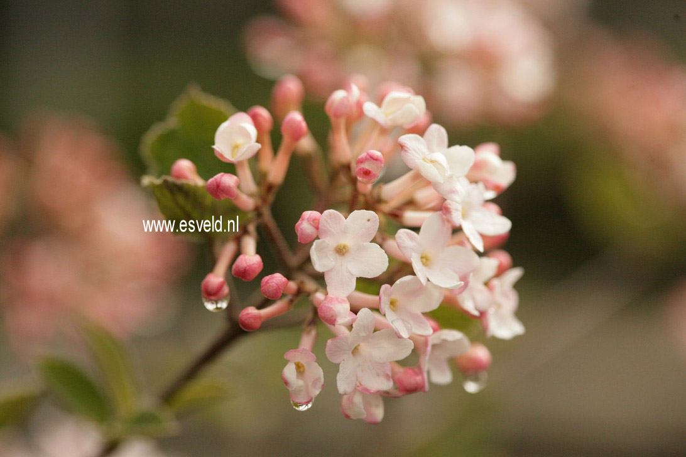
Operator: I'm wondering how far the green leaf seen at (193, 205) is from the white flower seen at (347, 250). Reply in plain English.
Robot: Approximately 2.8 cm.
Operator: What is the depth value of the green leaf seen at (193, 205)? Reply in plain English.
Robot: I'd say 13.2 cm.
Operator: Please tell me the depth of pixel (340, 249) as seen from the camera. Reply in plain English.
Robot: I'd say 11.7 cm.
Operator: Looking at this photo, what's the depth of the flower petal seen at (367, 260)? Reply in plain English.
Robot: Approximately 11.7 cm.
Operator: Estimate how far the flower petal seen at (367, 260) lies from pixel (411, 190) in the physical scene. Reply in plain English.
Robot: The distance is about 2.0 cm.
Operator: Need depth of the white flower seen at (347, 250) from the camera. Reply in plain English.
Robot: Roughly 11.7 cm.
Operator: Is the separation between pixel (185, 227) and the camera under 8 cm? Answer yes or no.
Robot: no
